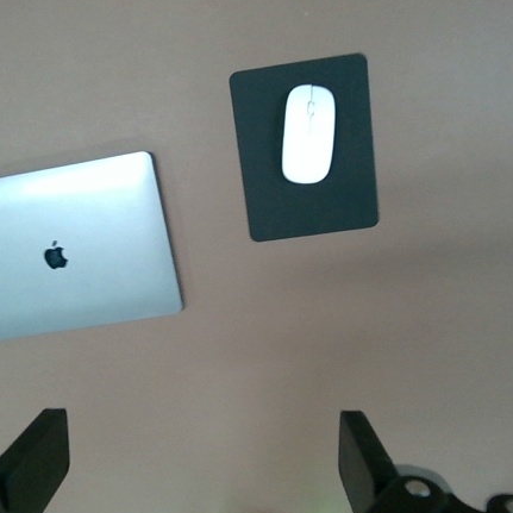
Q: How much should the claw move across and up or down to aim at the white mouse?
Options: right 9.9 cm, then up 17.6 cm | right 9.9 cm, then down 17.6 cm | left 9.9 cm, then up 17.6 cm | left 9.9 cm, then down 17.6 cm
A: right 9.9 cm, then up 17.6 cm
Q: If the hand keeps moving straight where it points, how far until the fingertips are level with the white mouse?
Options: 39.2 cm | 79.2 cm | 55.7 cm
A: 39.2 cm
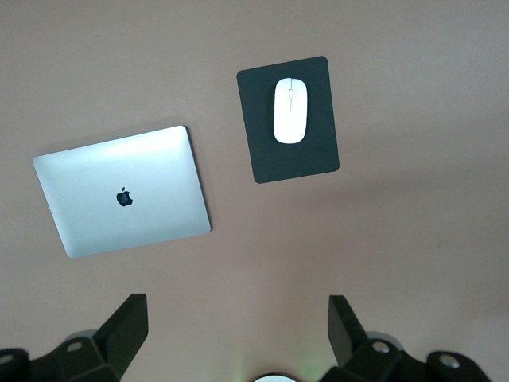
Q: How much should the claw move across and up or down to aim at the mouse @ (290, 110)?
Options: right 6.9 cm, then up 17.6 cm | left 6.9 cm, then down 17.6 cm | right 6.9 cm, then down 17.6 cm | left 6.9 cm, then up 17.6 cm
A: right 6.9 cm, then up 17.6 cm
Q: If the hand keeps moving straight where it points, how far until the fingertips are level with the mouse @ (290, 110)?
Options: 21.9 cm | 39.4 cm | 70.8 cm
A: 39.4 cm
